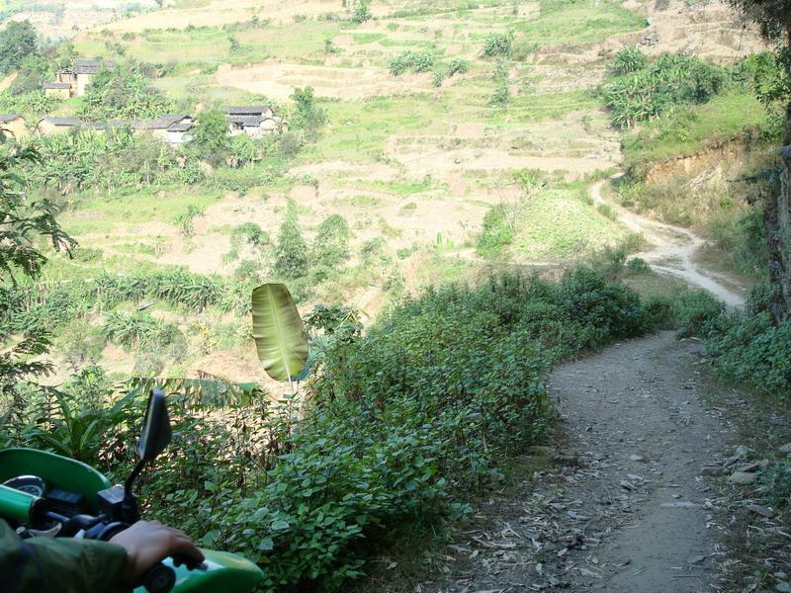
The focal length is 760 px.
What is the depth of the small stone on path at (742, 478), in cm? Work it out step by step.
Endpoints: (729, 476), (756, 479)
Actual size ≈ 16.3 cm
Size in the image = √((756 - 729)² + (479 - 476)²) = 27 px
Depth = focal length × actual size / size in the image = 760 × 16.3 / 27 = 458.8 cm
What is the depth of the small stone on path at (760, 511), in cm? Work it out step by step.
Endpoints: (745, 504), (772, 515)
Actual size ≈ 15.5 cm
Size in the image = √((772 - 745)² + (515 - 504)²) = 29 px
Depth = focal length × actual size / size in the image = 760 × 15.5 / 29 = 406.2 cm
